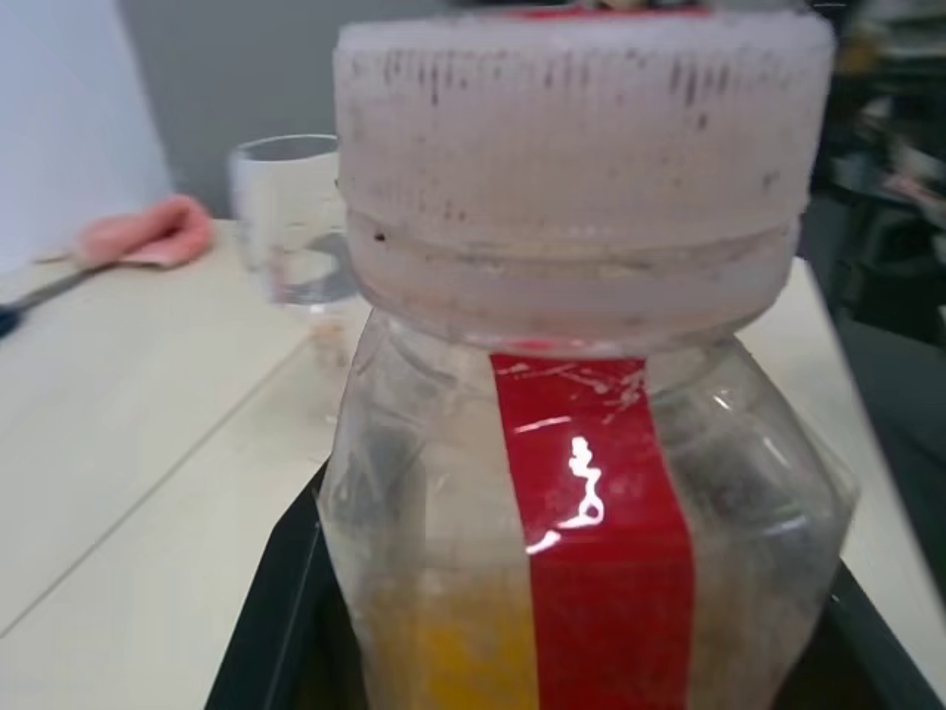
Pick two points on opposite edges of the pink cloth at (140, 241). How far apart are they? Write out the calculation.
True span ~ 13.3 cm
Edges: (80, 262), (210, 219)
Apparent span = sqrt((210 - 80)**2 + (262 - 219)**2) = 137 px
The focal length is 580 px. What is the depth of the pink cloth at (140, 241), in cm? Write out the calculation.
Depth = focal length * true span / apparent span = 580 * 13.3 / 137 = 56.3 cm
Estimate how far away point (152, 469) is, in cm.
32.9
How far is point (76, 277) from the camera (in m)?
0.573
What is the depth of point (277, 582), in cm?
6.2
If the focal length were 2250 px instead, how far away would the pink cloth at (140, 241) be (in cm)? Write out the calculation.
Depth = focal length * true span / apparent span = 2250 * 13.3 / 137 = 218.4 cm
